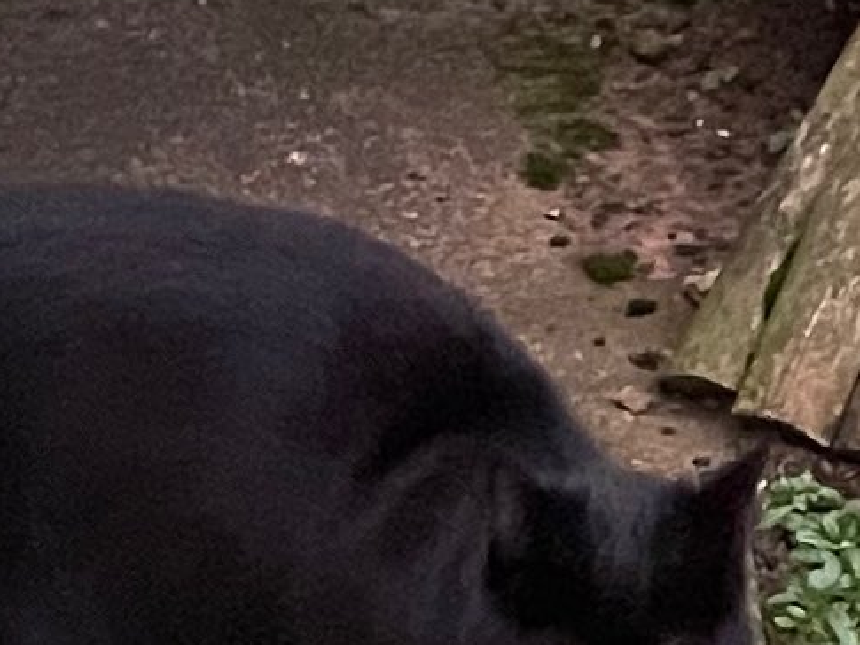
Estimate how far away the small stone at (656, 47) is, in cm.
359.8
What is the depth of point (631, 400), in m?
3.03
